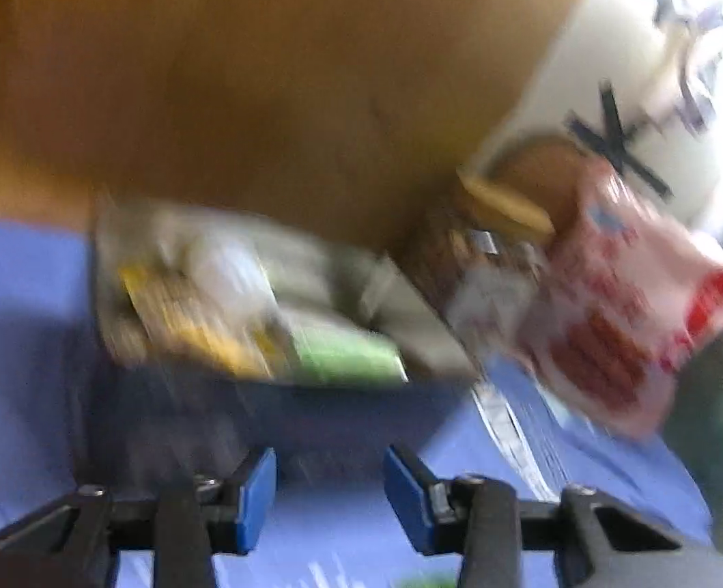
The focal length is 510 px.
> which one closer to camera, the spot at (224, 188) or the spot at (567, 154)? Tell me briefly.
The spot at (224, 188) is nearer the lens.
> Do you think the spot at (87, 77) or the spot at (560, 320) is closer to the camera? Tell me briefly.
The spot at (87, 77) is closer to the camera.
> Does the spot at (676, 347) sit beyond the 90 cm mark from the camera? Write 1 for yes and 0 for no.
0
